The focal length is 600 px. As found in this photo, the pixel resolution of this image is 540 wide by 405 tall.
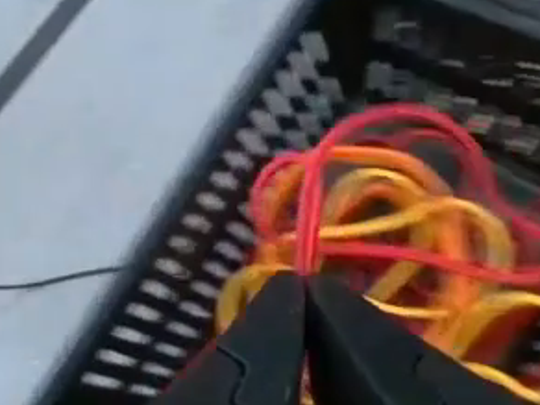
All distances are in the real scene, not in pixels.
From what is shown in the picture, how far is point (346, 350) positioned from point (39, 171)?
136.1 centimetres

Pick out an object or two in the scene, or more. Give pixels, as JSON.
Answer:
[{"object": "red rubber band", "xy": [394, 139]}]

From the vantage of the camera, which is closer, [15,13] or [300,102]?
[300,102]

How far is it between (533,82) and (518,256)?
4.9cm

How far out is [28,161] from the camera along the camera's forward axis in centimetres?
134.0

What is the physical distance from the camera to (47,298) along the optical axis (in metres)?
1.221

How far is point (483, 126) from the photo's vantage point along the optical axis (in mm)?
189

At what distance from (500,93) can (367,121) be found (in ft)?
0.126

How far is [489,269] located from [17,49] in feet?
4.958

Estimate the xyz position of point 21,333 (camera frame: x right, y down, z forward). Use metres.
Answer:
(-0.510, 0.269, 1.207)

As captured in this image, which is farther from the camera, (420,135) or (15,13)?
(15,13)

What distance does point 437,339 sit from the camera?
16.0 cm

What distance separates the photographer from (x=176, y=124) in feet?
4.281

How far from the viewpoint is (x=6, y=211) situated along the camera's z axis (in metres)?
1.307

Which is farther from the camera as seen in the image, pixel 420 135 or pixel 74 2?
pixel 74 2

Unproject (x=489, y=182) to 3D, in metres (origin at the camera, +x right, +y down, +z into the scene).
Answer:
(0.065, -0.006, 0.181)

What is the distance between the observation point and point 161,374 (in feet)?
0.578

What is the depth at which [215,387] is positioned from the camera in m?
0.065
